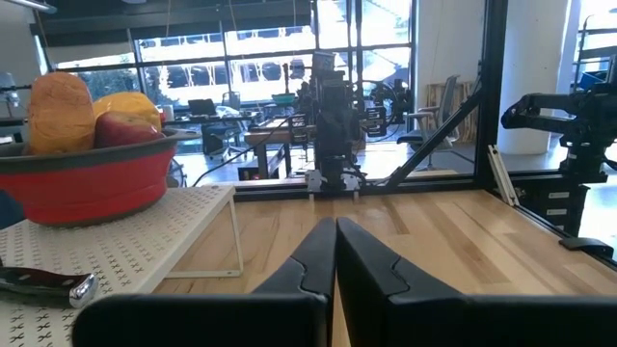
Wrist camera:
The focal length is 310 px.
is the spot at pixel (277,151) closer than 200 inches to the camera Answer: yep
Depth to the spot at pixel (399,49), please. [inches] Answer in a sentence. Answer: Relative to the camera, the spot at pixel (399,49) sits at a depth of 146.9 inches.
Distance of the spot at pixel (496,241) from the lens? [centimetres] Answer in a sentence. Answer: The range from the camera to the spot at pixel (496,241) is 50.6 centimetres.
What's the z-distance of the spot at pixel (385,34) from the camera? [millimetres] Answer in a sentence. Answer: The distance from the camera to the spot at pixel (385,34) is 3734 millimetres.
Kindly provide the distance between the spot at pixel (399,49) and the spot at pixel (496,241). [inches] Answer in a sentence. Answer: The 3D distance between the spot at pixel (399,49) and the spot at pixel (496,241) comes to 145.4 inches.
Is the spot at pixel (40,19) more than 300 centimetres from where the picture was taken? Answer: yep
